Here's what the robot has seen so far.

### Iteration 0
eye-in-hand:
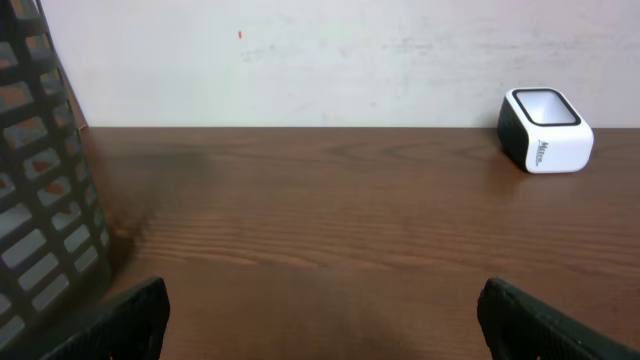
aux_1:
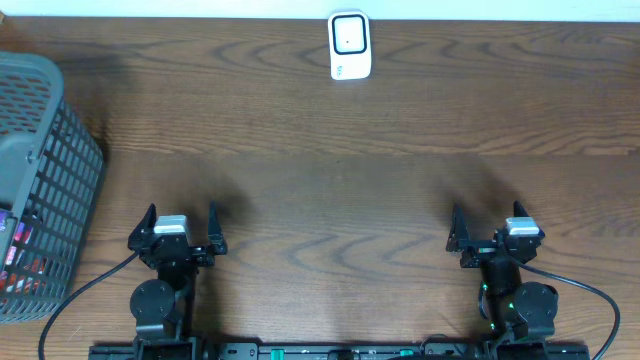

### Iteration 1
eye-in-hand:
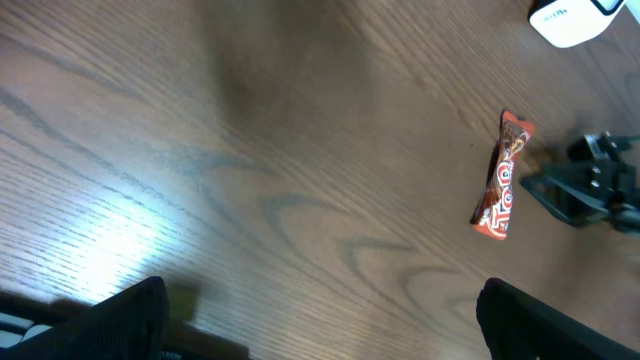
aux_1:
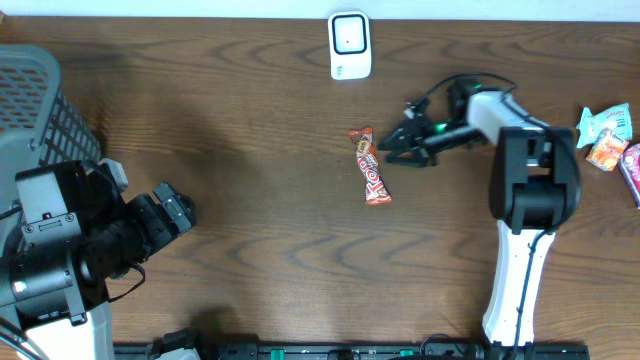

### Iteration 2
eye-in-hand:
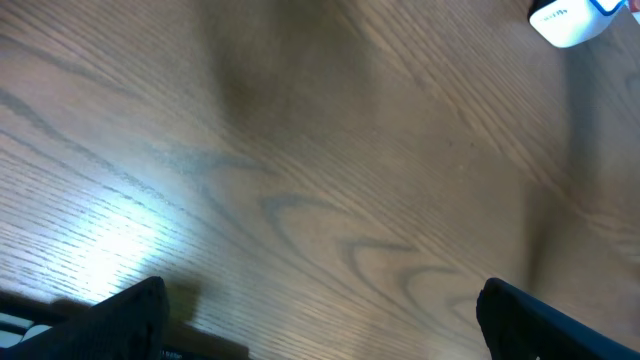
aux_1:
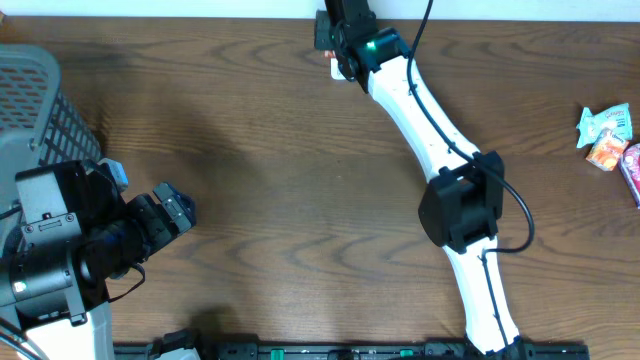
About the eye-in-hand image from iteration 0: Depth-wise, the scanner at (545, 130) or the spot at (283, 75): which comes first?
the scanner at (545, 130)

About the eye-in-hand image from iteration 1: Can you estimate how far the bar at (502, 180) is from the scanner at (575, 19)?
about 23.1 cm

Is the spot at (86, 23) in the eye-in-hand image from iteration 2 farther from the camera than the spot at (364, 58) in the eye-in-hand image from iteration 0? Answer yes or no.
no

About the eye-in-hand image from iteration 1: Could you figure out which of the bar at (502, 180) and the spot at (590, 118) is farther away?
the spot at (590, 118)

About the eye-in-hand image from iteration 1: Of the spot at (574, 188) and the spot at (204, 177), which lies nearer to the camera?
the spot at (204, 177)

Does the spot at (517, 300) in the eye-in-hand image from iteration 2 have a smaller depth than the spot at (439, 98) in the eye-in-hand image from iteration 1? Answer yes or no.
yes

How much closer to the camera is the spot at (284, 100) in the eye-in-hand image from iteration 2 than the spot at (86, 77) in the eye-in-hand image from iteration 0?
25.8 cm

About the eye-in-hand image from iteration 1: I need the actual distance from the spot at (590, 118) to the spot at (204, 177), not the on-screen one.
about 61.4 cm

